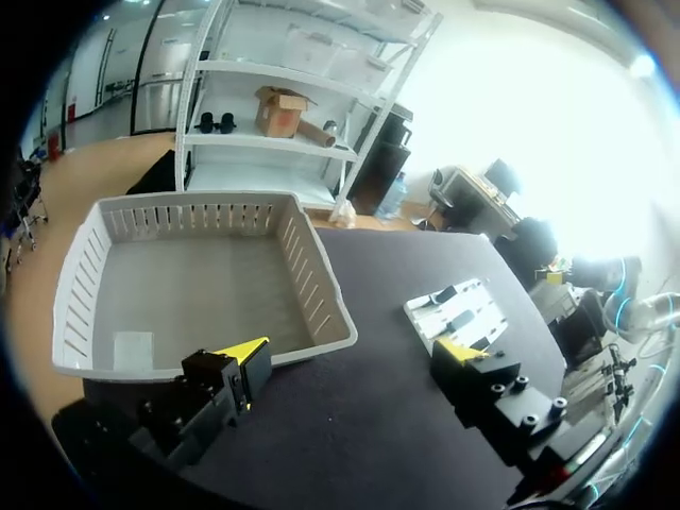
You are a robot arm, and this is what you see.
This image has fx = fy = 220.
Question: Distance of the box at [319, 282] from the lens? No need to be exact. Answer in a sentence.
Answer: I'd estimate 0.25 meters.

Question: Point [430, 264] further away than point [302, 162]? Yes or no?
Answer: No.

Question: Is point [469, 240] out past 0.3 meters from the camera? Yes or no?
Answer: Yes.

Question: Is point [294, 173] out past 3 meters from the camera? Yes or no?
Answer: No.

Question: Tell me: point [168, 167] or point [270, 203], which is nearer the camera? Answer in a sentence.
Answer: It looks like point [270, 203] is nearer.

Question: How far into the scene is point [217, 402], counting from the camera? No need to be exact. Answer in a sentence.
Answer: I'd say 0.05 meters.

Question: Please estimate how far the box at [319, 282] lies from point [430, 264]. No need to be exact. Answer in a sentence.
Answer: It's about 0.33 meters.

